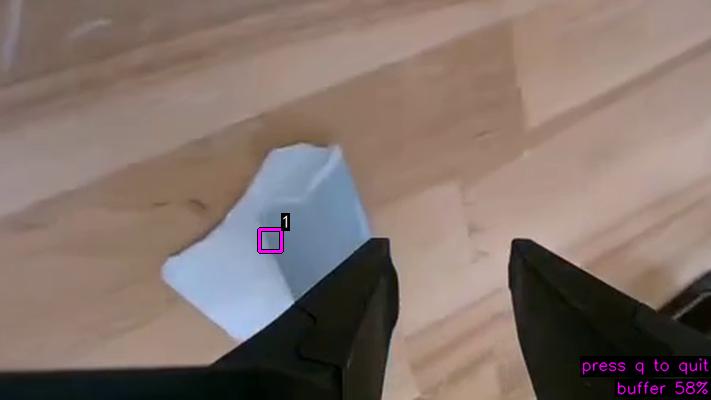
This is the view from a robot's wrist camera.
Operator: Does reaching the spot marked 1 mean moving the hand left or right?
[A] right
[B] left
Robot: B
